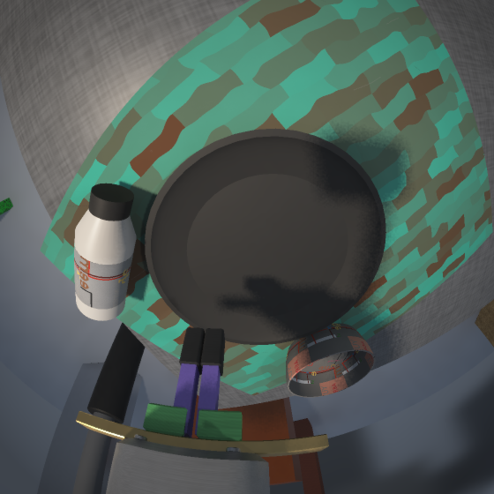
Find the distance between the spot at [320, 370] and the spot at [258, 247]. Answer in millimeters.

203mm

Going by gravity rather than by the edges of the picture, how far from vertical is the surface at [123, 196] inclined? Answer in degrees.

0°

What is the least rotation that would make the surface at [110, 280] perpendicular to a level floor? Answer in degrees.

48°

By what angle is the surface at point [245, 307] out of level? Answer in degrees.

0°

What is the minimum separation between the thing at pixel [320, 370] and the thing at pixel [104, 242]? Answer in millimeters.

170mm

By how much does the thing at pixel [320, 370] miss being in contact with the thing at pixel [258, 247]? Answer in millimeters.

6mm

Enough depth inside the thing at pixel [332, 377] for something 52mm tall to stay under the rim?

No

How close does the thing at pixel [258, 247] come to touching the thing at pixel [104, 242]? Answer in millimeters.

6mm

